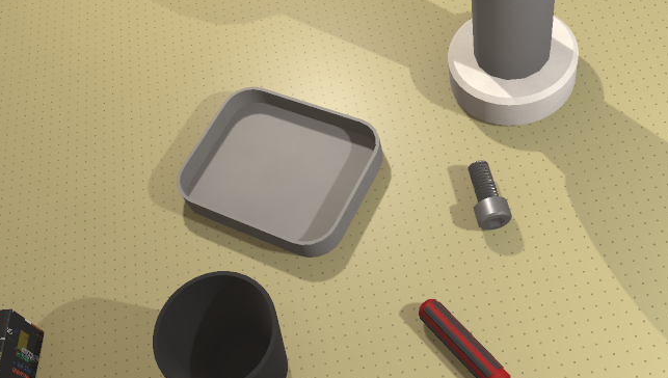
The depth at the screwdriver near (473, 354) is 51.5 cm.
Judging by eye, the tray near (282, 170) is 63.2 cm from the camera.
In camera coordinates, the cup near (221, 341) has a depth of 56.0 cm.
In this image, the depth of point (190, 245) is roughly 61.6 cm.
Seen from the camera, point (259, 338) lies at a depth of 56.2 cm.
Of point (30, 170) and point (185, 324), the one farther from the camera is point (30, 170).
The z-distance from the camera to point (448, 18) is 68.5 cm.
Measured in 3D, the distance from the cup near (221, 341) to the tray near (282, 170) is 14.9 cm.
